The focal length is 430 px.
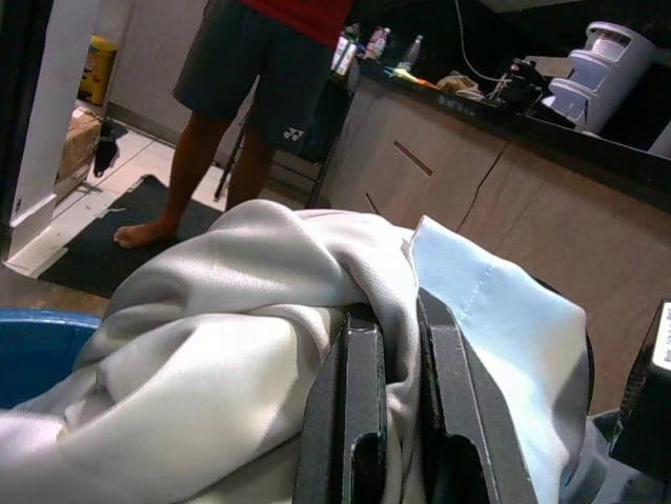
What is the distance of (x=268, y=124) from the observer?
1.171 m

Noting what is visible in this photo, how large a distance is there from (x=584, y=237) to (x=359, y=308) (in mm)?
769

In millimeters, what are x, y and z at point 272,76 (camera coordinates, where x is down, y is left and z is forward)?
(-459, 163, 1117)

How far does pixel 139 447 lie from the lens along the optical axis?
3.13 inches

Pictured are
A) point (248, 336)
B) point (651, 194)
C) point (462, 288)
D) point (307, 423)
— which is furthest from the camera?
point (651, 194)

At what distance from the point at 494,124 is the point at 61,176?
3.774 ft

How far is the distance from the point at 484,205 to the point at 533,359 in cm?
96.8

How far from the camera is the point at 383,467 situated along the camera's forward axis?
6.8cm

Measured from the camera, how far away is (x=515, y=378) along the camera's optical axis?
112 millimetres

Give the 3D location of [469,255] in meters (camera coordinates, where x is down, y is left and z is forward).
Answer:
(0.001, -0.040, 0.127)

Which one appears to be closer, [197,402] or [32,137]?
[197,402]

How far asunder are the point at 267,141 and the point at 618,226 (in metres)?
0.864

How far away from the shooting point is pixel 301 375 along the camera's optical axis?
92mm

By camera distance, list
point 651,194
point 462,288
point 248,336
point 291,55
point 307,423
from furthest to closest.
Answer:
point 291,55, point 651,194, point 462,288, point 248,336, point 307,423

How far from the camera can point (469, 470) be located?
0.065 m

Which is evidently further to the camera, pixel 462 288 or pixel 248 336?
pixel 462 288

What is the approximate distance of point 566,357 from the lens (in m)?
0.122

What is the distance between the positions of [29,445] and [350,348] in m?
0.066

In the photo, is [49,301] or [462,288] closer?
[462,288]

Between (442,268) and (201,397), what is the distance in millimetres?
72

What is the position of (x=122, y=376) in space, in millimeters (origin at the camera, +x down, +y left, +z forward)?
(27, 46, 93)

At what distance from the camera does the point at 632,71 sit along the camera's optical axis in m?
1.283

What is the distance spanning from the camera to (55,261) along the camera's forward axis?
1.022 m
